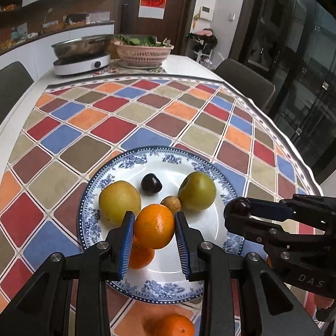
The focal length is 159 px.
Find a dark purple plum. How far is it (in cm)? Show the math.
Pixel: (151, 184)
Edge pixels: (144, 176), (156, 193)
Apparent size = √((156 - 144)² + (193 - 176)²) = 21 px
Actual size ≈ 2.7 cm
Distance from the camera = focal length · actual size / apparent size = 159 · 2.7 / 21 = 20.4 cm
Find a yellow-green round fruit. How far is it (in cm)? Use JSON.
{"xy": [118, 199], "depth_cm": 15.7}
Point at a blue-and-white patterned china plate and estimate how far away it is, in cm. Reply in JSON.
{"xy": [130, 158], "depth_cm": 23.3}
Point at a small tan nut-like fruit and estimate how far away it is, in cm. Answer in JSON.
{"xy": [171, 203], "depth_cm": 17.9}
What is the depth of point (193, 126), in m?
0.322
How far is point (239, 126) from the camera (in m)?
0.355
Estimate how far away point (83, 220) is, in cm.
16.9
